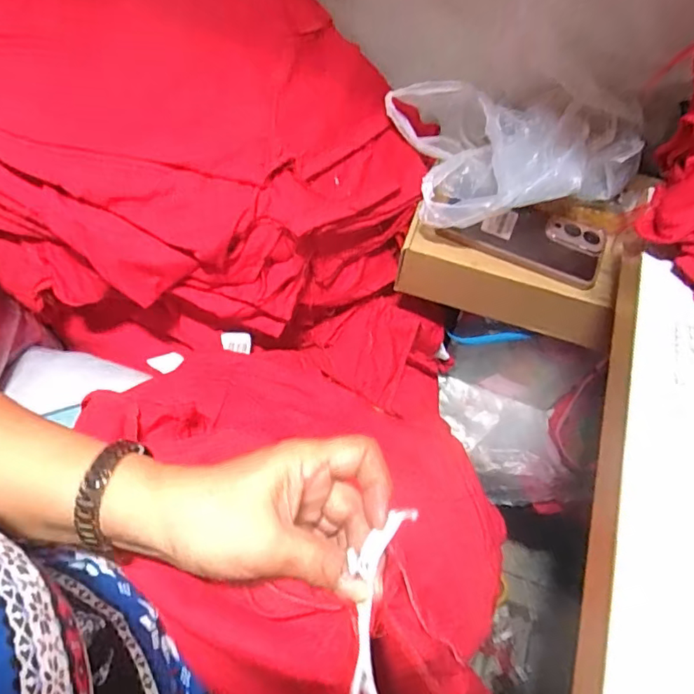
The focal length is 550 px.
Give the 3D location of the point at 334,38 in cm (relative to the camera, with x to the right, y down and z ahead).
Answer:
(-1.2, -31.4, 55.5)

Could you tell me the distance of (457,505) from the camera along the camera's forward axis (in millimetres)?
487

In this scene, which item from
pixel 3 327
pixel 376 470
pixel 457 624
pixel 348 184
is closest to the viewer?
pixel 376 470

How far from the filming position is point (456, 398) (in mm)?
740

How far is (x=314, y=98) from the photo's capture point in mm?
523

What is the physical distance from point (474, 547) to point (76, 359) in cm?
45.0

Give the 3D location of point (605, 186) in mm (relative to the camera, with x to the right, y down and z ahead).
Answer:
(247, -153, 522)

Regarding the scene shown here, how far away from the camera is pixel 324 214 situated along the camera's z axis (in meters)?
0.505

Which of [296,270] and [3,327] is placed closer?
[296,270]

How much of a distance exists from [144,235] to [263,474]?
31.4 centimetres

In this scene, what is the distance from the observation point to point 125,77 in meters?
0.506

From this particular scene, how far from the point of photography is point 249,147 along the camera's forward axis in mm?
490

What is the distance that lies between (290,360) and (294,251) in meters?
0.138

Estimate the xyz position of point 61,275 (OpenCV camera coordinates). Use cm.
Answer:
(-28.7, -7.2, 54.8)

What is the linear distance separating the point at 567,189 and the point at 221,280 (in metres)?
0.330

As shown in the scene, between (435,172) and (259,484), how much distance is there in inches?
15.11

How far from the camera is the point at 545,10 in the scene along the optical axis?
1.408 feet

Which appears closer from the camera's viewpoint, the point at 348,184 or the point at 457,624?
the point at 457,624

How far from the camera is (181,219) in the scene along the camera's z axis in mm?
490

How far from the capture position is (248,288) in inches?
21.31

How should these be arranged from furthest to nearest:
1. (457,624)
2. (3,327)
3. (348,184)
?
(3,327) → (348,184) → (457,624)

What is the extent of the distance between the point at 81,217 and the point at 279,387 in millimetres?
244

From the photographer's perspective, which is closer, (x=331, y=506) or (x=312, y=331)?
(x=331, y=506)
